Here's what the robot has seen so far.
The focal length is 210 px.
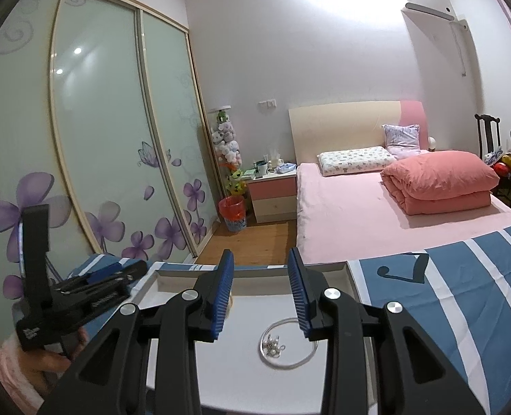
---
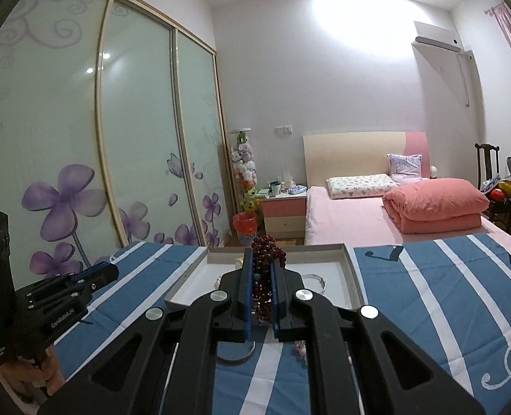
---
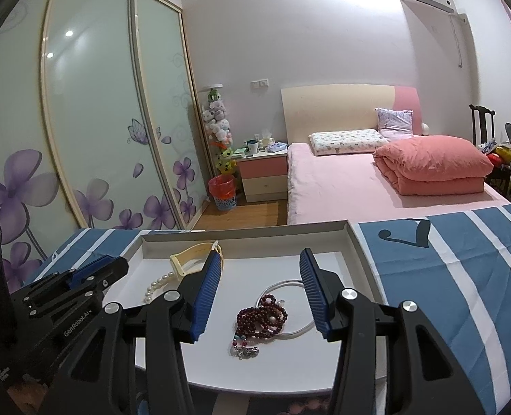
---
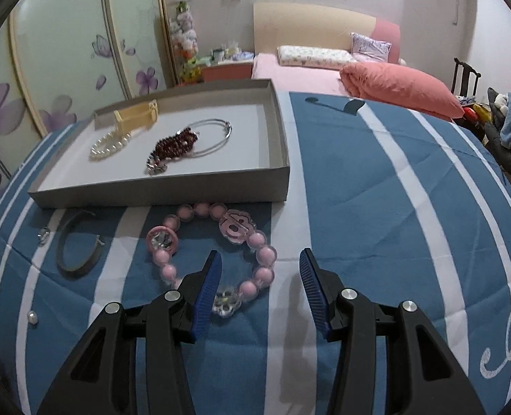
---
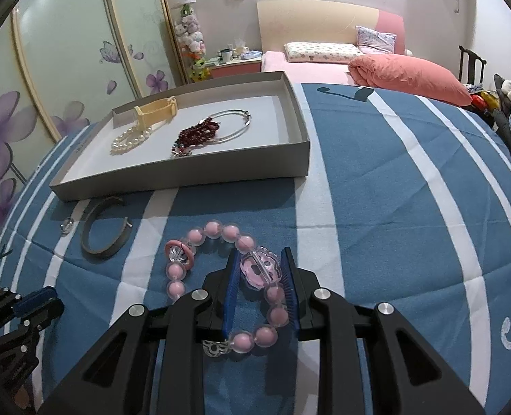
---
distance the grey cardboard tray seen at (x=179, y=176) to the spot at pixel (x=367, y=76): 120 cm
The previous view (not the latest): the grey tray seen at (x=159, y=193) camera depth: 15 cm
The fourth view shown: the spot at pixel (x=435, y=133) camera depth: 24 cm
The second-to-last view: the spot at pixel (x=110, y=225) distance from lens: 16 cm
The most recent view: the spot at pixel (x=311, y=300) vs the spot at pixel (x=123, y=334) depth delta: 2 cm
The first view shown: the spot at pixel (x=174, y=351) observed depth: 5 cm
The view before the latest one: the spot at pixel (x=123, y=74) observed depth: 106 cm
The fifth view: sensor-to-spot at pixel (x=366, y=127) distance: 21 cm
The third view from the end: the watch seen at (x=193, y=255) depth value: 28 cm
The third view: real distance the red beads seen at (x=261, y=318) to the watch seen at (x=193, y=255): 14 cm
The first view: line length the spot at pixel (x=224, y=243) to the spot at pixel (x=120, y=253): 101 cm
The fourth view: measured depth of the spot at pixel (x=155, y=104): 26 cm
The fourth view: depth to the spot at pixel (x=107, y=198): 15 cm
